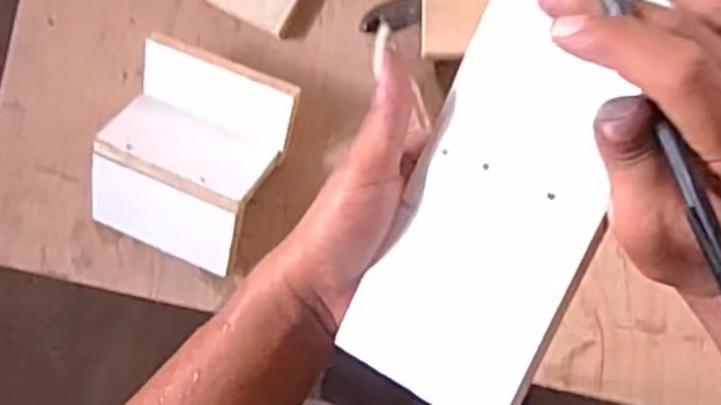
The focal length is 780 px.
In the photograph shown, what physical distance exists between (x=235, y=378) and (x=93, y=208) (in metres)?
0.401

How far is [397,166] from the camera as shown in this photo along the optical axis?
0.368 meters

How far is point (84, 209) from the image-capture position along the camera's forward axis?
0.741m

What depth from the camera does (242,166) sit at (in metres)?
0.688

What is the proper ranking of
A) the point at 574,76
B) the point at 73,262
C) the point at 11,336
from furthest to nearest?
the point at 11,336
the point at 73,262
the point at 574,76

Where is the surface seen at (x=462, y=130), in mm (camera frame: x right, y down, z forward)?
(47, -33, 371)

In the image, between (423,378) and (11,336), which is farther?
(11,336)

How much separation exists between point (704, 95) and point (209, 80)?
495 millimetres

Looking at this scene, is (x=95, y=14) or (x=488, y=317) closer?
(x=488, y=317)

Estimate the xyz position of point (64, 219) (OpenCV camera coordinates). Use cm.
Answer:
(-29.0, 1.6, 74.4)

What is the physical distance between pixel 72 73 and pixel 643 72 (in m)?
0.625

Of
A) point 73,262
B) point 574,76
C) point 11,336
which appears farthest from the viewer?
point 11,336

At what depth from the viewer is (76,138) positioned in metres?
0.758

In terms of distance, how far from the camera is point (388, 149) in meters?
0.364

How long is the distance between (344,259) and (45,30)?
0.537m

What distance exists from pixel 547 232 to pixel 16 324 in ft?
4.482

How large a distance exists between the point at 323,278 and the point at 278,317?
30 mm

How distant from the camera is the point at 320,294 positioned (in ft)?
1.268

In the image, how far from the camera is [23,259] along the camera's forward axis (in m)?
0.746

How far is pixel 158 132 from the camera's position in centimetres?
69.3

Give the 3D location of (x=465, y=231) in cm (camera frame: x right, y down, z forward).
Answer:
(4.8, 1.4, 36.5)

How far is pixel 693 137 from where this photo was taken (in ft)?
0.924
